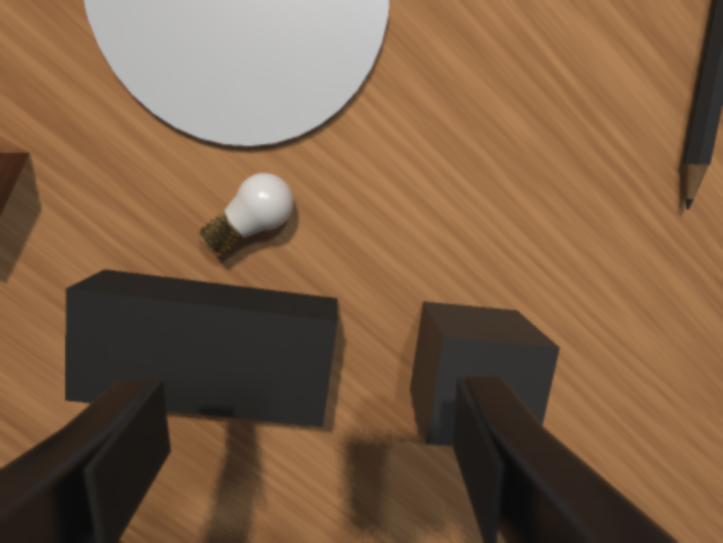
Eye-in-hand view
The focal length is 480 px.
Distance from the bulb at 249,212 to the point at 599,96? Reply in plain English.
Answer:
I'd say 13 centimeters.
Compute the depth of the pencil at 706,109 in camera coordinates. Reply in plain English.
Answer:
That's 17 centimeters.
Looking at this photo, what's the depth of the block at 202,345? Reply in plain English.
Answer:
It's roughly 16 centimeters from the lens.
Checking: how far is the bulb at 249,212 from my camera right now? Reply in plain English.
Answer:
Somewhere near 16 centimeters.
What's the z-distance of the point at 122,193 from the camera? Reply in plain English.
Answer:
Roughly 17 centimeters from the viewpoint.
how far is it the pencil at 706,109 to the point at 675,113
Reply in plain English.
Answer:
About 1 centimeter, straight-line.
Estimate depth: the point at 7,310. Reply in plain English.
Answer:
About 18 centimeters.
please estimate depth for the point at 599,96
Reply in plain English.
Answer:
Roughly 17 centimeters from the viewpoint.
